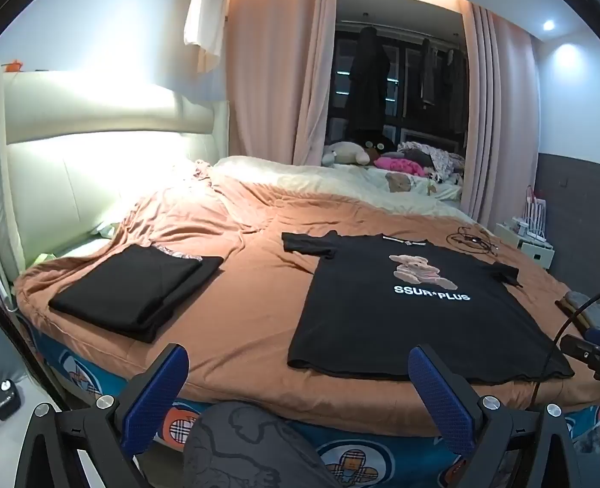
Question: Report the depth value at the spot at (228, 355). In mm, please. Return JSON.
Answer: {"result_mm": 341}

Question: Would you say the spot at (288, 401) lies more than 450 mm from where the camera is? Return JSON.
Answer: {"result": false}

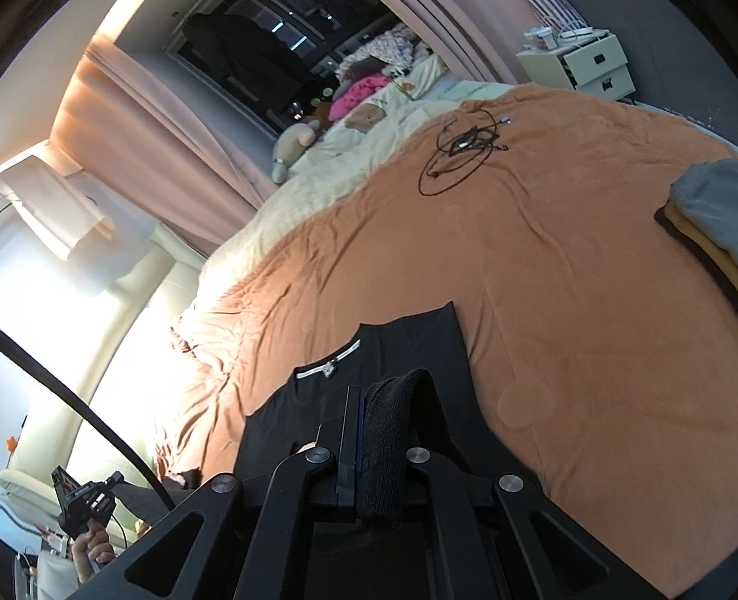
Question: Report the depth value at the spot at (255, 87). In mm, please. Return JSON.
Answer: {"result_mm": 1519}

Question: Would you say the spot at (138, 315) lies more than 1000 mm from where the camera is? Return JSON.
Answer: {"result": true}

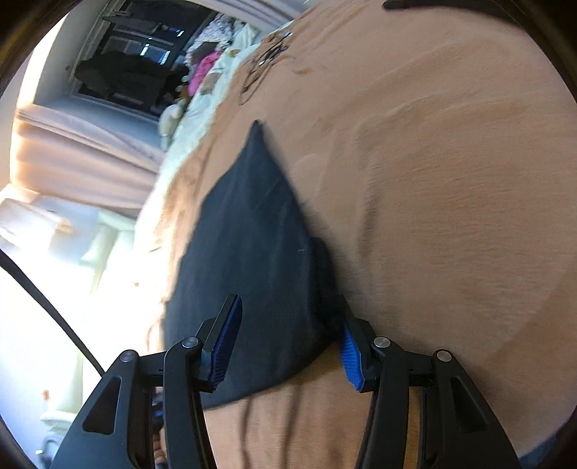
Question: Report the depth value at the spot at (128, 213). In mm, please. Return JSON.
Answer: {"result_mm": 1452}

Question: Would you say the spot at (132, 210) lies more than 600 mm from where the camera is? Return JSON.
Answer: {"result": true}

